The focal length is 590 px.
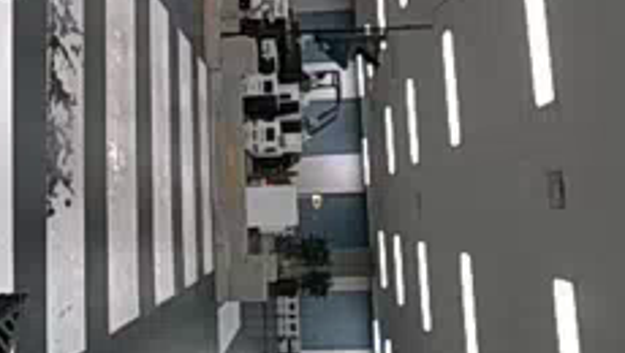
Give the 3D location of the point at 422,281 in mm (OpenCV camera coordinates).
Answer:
(1515, 1468, 8721)

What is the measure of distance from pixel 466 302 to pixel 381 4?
6136mm

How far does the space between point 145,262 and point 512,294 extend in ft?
10.01

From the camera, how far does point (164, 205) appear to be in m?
4.27

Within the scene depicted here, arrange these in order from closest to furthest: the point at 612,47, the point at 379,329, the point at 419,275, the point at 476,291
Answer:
the point at 612,47 → the point at 476,291 → the point at 419,275 → the point at 379,329

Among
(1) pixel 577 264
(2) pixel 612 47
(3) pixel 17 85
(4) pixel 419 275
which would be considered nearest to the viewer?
(3) pixel 17 85

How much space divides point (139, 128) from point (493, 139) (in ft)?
10.31

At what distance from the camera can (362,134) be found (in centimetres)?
1418.0

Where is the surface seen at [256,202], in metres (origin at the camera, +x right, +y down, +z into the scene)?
(-0.854, 0.380, 8.842)

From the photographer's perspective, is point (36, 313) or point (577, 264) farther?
point (577, 264)

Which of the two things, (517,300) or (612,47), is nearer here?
(612,47)

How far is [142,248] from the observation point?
3.68 m

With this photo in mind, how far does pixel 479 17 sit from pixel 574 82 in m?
1.93

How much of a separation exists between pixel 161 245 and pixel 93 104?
157.1cm

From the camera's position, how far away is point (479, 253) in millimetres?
6005

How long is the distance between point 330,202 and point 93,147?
11391 mm

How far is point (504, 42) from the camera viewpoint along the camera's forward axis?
494.0cm

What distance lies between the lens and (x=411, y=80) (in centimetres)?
878.2

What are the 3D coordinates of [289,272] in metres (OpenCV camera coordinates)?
(-0.586, 2.245, 14.020)

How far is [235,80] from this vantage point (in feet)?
25.89

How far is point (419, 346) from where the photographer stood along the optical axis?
9150 millimetres

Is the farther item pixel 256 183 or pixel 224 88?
pixel 256 183

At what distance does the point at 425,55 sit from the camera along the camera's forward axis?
7.86 m
